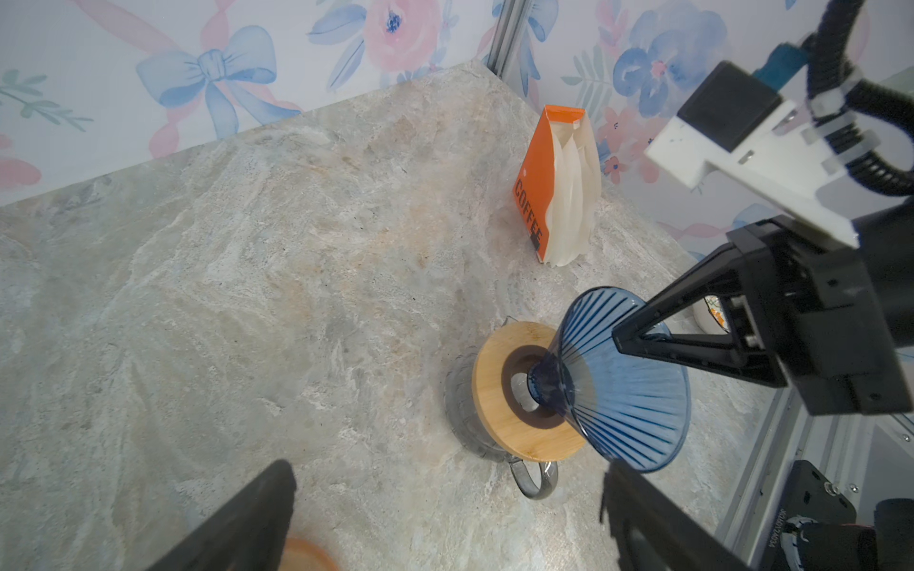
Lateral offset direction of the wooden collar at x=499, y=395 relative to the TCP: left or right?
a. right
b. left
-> a.
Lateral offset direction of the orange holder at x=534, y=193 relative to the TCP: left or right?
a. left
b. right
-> b.
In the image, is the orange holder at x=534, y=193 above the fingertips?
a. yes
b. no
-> a.
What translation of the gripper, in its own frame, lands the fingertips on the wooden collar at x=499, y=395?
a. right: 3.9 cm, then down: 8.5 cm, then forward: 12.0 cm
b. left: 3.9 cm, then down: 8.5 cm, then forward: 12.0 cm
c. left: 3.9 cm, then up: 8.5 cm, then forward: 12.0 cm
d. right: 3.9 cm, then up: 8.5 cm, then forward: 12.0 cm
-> a.
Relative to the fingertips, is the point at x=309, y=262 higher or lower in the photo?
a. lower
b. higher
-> b.
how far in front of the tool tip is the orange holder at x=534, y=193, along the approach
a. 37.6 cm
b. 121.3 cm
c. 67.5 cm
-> a.
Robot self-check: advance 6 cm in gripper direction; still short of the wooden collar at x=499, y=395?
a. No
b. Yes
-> b.
